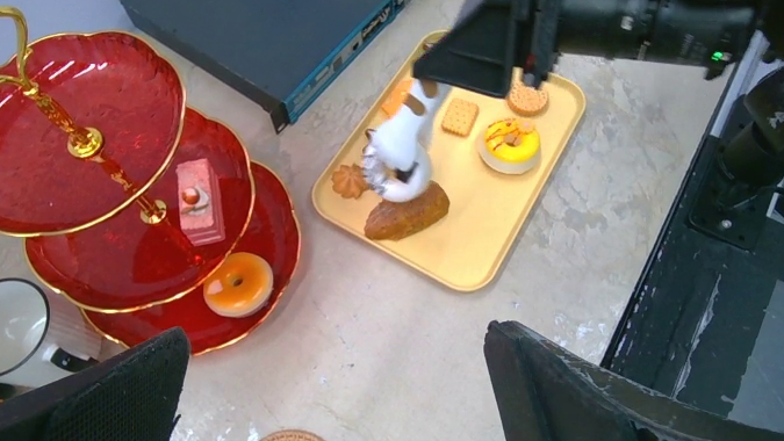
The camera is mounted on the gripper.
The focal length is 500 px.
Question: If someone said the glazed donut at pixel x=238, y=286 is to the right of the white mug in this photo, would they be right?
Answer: yes

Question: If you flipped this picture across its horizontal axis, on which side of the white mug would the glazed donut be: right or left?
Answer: right

